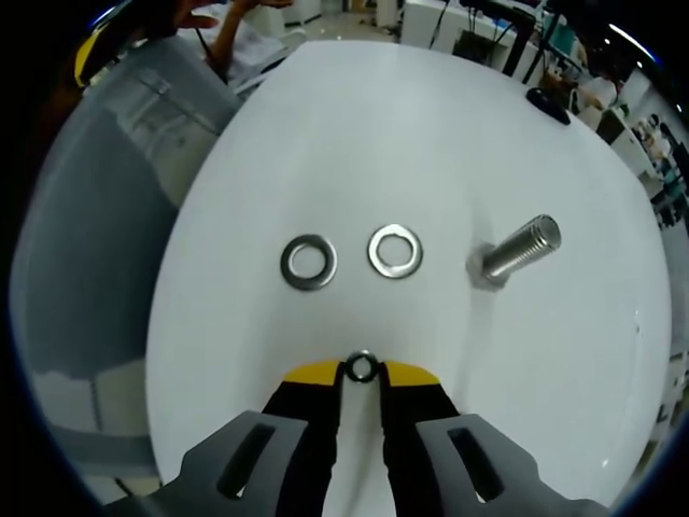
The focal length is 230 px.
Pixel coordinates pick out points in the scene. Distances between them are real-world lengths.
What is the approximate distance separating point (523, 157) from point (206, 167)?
32.5cm

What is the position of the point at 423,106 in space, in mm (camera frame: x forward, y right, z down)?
(194, 76, -167)

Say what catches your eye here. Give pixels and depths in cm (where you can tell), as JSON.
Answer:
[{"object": "outer washer", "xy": [309, 262], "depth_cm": 14.1}, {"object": "small washer", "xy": [363, 367], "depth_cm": 12.1}, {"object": "inner washer", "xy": [395, 251], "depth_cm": 14.3}, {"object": "chair", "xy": [109, 215]}, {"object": "upright bolt", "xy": [517, 251], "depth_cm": 9.5}]

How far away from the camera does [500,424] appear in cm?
10.3

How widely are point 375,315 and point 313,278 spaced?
43 millimetres

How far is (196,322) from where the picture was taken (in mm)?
128

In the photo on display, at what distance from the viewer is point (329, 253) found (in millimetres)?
142

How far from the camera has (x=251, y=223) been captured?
15.0cm

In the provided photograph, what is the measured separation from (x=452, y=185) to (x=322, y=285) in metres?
0.124

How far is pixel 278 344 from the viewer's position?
0.411 feet

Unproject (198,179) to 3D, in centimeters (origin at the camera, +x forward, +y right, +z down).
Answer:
(16.6, -14.2, -7.7)

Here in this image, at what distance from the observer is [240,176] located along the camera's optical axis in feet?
0.540

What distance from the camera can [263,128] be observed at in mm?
183

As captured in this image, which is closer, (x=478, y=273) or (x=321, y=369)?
(x=321, y=369)

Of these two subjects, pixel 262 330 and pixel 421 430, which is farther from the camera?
pixel 262 330

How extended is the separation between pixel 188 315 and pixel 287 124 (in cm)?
18.6

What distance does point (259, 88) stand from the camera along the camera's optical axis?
0.214m
